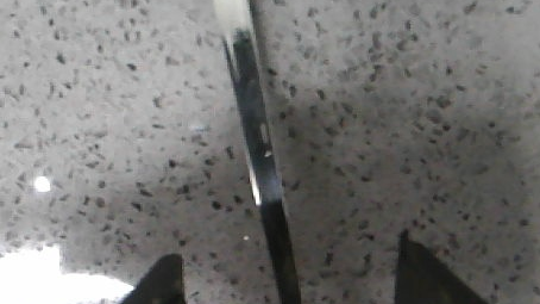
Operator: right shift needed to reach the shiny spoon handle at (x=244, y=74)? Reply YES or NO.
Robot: NO
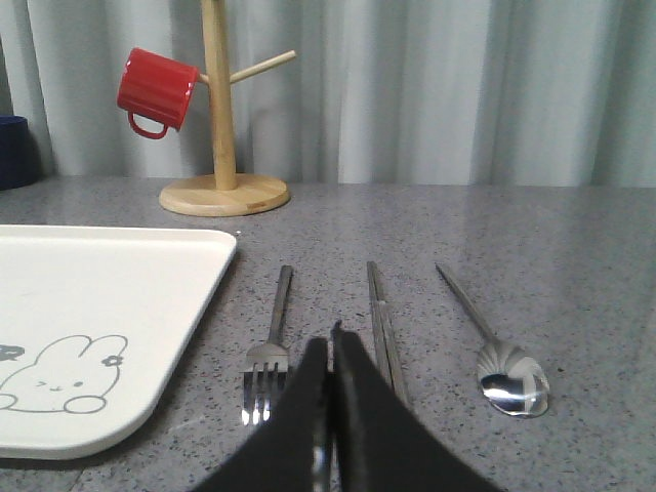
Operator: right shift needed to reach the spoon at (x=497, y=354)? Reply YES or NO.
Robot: YES
